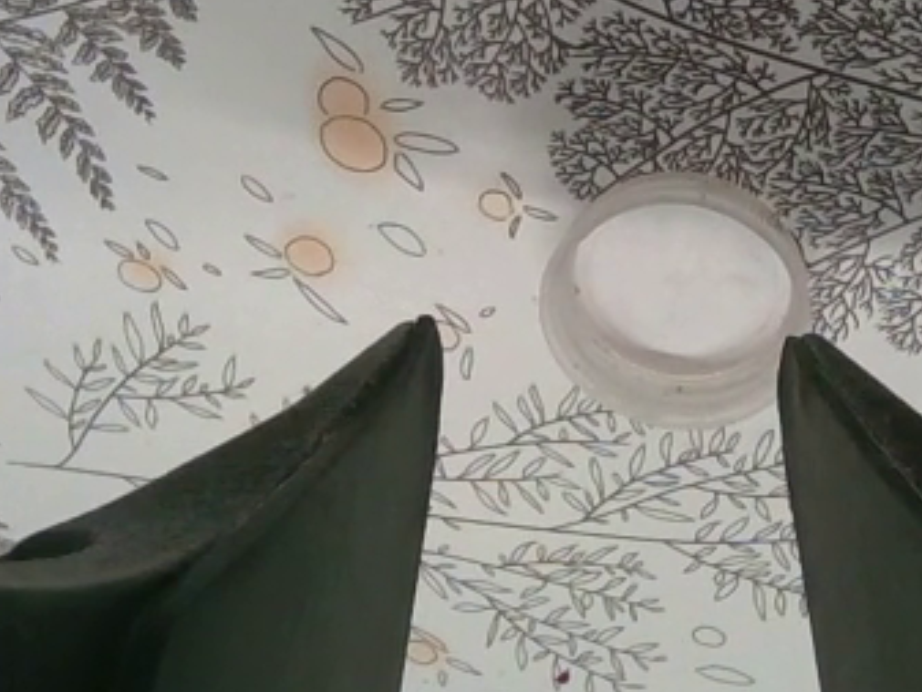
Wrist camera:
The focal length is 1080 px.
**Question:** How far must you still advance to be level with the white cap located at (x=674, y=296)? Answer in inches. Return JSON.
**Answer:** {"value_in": 0.8}

